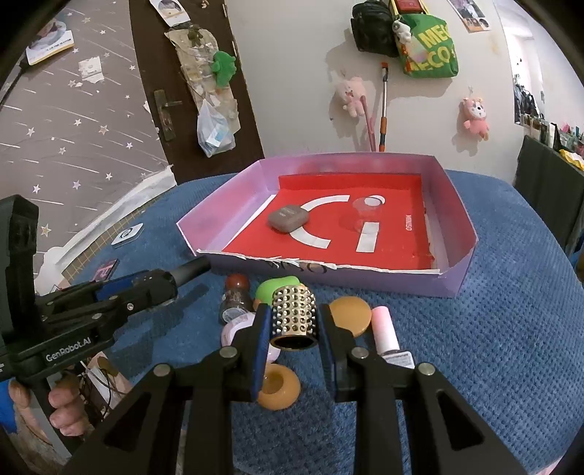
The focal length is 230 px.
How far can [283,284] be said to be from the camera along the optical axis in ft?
0.61

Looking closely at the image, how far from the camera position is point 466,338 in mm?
136

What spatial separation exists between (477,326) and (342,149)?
4.582 feet

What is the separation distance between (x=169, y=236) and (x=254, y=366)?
392 millimetres

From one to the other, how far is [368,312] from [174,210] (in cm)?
51.0

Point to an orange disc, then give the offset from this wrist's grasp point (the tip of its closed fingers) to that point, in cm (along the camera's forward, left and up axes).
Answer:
(349,316), offset (4.0, -4.4, -1.3)

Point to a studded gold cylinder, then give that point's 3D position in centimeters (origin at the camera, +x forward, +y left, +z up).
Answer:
(294, 316), at (11.1, -0.1, -3.2)

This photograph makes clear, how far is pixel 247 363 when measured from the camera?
75mm

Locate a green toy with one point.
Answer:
(266,291)

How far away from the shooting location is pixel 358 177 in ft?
1.13

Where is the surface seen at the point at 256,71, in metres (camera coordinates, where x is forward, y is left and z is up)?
(1.100, 0.238, 1.195)

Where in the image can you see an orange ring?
(279,389)

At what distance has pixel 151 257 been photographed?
0.34m

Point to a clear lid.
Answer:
(365, 210)

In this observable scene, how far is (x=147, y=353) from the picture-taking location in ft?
0.62

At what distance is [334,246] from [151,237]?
382 mm

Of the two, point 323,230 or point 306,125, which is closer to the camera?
point 323,230

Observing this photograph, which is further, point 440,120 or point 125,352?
point 440,120

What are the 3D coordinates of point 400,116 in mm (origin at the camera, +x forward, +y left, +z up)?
(1014, -627, 796)

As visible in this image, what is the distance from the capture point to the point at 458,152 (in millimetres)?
985

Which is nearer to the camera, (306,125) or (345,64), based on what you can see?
(345,64)

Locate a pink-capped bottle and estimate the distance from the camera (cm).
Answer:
(387, 338), 14.7 cm

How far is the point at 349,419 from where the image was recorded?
0.12 metres
